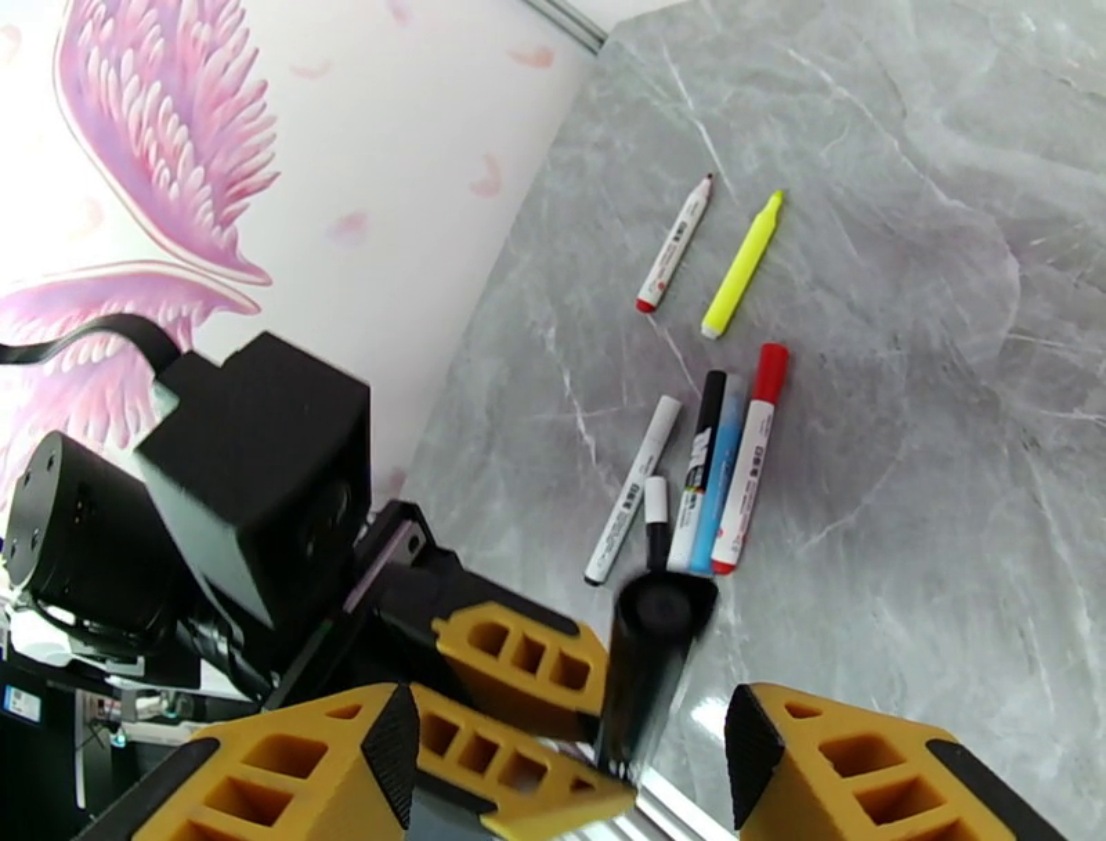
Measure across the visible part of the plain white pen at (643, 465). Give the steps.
Real size ≈ 14.3 cm
Edge pixels: (592, 584), (673, 398)
Size in pixels = √((673 - 592)² + (584 - 398)²) = 203 px
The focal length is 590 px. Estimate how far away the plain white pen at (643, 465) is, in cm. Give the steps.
Depth = focal length · real size / size in pixels = 590 · 14.3 / 203 = 41.6 cm
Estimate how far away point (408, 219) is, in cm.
65.5
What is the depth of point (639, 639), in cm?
7.9
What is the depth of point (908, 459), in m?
0.277
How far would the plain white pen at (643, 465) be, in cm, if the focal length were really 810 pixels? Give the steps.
Depth = focal length · real size / size in pixels = 810 · 14.3 / 203 = 57.1 cm
